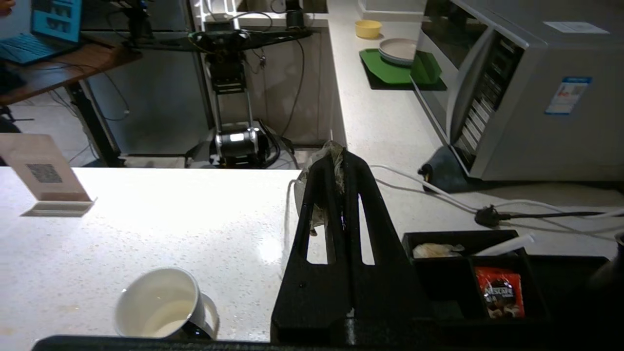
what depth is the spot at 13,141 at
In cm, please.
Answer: 49.9 centimetres
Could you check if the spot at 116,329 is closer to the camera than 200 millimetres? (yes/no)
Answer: no
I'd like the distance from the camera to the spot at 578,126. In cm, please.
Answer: 52.2 centimetres
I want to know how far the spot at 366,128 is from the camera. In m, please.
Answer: 0.783 metres
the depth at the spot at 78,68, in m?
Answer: 1.119 metres
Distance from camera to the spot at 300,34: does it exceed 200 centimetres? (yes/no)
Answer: no
